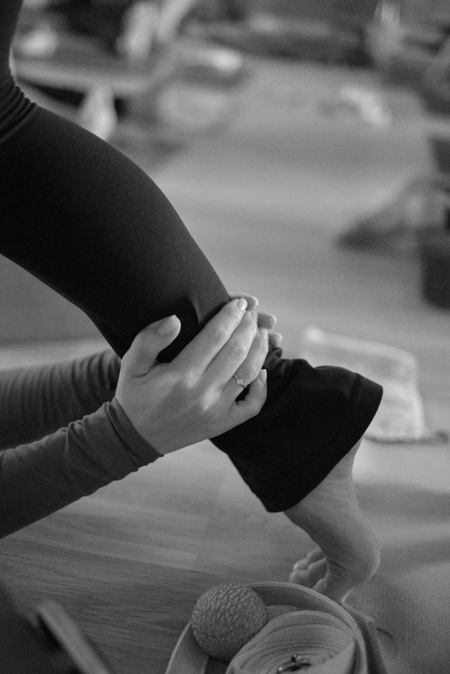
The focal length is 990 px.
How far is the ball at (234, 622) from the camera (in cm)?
74.5
